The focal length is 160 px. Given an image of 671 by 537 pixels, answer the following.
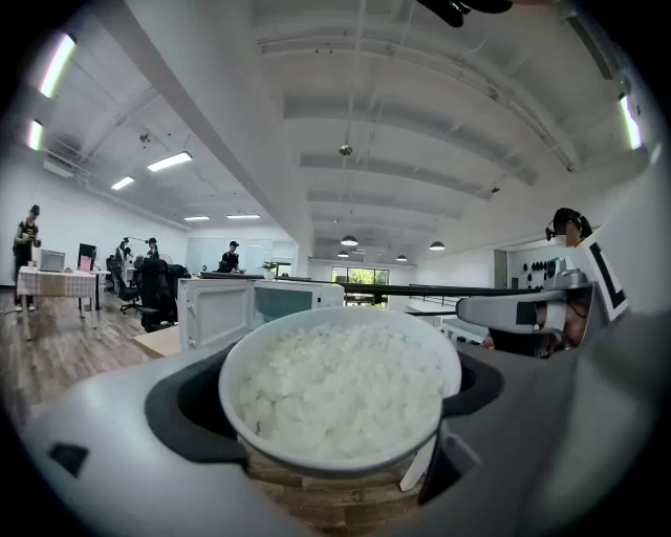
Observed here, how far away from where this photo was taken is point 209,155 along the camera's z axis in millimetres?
2198

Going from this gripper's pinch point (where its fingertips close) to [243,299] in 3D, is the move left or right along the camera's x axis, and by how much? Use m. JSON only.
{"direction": "left", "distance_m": 0.411}

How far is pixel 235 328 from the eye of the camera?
22.17 inches

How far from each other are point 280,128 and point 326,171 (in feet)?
5.245

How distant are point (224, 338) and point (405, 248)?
267.73 inches

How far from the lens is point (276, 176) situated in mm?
2288

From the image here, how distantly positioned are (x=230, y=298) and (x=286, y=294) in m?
0.422

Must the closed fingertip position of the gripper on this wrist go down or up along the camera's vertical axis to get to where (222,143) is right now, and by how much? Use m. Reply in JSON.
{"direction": "up", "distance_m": 1.200}

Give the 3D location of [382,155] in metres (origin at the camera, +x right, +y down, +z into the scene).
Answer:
(0.956, -2.373, 2.804)

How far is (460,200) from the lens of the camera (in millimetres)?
3744

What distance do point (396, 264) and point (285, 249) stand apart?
14.551 feet

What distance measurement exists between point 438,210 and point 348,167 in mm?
3266

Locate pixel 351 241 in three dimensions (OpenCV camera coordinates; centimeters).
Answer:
(44.2, -79.3, 440.6)

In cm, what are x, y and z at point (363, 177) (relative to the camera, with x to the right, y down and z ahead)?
(67.2, -227.9, 356.3)

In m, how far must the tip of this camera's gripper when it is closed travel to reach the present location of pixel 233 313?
0.621

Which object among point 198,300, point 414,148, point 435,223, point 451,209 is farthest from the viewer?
point 435,223

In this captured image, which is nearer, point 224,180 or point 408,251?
point 224,180

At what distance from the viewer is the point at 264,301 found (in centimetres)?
88.5

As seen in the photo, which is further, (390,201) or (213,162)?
(390,201)

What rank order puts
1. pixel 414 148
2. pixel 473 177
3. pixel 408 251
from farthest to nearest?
pixel 408 251
pixel 473 177
pixel 414 148

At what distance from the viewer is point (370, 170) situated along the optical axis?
10.357ft

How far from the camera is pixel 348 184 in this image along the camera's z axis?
12.642 feet

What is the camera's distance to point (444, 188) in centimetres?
340.3

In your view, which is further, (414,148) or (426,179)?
(426,179)

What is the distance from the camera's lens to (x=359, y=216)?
16.734 feet

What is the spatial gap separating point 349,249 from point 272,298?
5657 millimetres

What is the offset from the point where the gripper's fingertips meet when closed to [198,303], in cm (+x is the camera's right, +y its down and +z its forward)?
(-40.7, 4.5, 26.1)
